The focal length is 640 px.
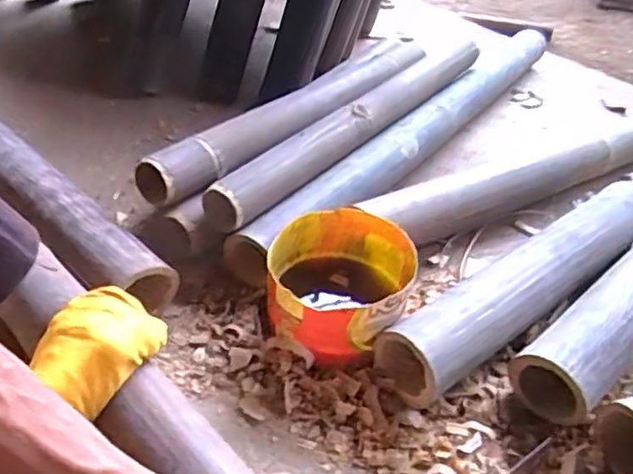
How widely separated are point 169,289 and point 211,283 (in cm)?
7.4

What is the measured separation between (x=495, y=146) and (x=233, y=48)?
21.13 inches

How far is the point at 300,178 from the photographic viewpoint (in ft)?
2.553

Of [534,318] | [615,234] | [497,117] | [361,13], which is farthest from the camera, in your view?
[361,13]

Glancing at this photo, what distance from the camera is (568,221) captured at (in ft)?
2.507

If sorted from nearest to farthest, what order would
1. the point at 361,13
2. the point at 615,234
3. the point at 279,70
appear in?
1. the point at 615,234
2. the point at 361,13
3. the point at 279,70

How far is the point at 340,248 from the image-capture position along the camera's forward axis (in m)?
0.737

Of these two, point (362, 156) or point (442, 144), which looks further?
point (442, 144)

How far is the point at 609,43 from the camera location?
1.741 m

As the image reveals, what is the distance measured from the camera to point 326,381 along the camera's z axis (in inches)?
24.61

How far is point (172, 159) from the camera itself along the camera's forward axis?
0.731 m

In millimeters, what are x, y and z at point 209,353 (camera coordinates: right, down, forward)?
(-109, 118, 659)

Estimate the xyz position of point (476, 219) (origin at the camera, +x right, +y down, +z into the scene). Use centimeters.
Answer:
(20.3, -2.3, 82.4)

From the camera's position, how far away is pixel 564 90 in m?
1.166

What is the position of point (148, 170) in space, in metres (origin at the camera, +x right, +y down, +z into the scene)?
(-0.190, -0.076, 0.719)

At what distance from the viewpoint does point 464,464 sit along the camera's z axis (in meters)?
0.591

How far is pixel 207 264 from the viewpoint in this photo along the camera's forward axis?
0.741 m

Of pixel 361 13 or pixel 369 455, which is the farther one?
pixel 361 13

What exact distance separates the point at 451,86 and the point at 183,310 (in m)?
0.559

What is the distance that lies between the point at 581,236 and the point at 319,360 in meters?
0.335

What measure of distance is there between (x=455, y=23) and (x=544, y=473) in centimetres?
104.3

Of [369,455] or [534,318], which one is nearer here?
[369,455]

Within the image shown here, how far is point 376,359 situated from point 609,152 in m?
0.507
